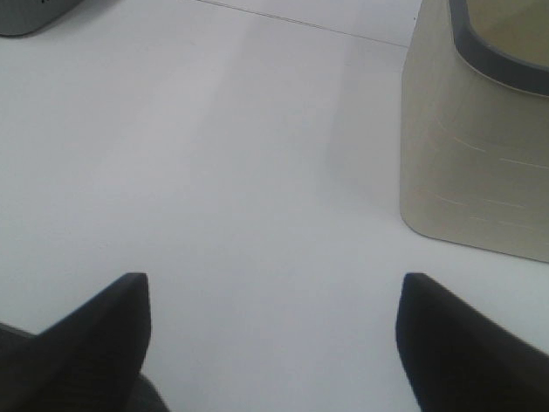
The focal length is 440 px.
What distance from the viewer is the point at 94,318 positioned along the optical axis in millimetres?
91

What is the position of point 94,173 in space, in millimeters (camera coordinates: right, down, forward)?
(-184, -34, 449)

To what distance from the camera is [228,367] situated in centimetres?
34.2

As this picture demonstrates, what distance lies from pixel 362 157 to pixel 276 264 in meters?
0.176

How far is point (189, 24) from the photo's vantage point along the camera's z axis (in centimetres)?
63.7

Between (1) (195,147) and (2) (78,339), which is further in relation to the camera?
(1) (195,147)

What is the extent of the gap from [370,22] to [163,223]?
482 mm

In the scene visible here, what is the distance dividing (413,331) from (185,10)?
0.664 metres

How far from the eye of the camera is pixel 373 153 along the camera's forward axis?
50.3 cm

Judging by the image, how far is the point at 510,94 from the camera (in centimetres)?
28.3

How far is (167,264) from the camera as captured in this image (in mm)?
393

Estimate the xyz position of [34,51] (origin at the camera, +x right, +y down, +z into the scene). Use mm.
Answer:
(-311, -200, 565)

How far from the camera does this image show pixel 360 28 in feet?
2.199

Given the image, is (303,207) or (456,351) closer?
(456,351)

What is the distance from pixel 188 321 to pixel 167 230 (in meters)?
0.093

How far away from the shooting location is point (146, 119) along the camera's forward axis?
1.658 ft

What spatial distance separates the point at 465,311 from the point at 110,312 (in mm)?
77

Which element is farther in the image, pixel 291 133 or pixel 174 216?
pixel 291 133

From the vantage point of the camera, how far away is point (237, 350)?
35.1cm

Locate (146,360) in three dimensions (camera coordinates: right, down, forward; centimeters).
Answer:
(-9.8, 11.8, 34.1)

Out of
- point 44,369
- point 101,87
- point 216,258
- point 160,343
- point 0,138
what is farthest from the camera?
point 101,87

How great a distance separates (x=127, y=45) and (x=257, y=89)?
0.633 feet

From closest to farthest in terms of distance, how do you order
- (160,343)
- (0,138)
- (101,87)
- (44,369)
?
(44,369) → (160,343) → (0,138) → (101,87)
